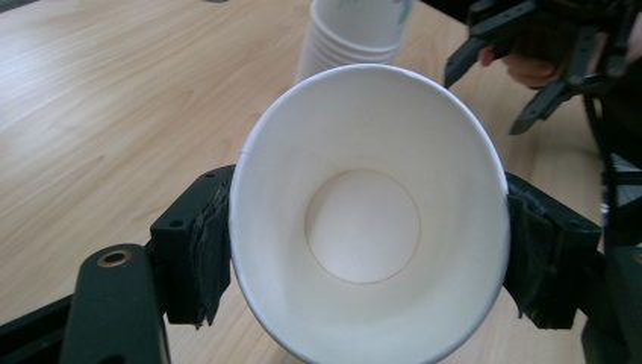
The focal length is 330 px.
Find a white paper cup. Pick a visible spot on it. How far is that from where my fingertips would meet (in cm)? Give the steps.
Where the fingertips would meet: at (348, 203), depth ≈ 11.4 cm
White paper cup: at (368, 214), depth ≈ 11.9 cm
Ahead = object depth − fingertip depth = 11.9 − 11.4 = 0.5 cm
Right of the fingertips ≈ 0.8 cm
Down from the fingertips ≈ 0.4 cm
Straight-line distance = √(ahead² + right² + down²) = √(0.5² + 0.8² + 0.4²) = 1.0 cm
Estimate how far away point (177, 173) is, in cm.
25.6
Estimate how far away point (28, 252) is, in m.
0.202
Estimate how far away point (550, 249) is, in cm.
7.1
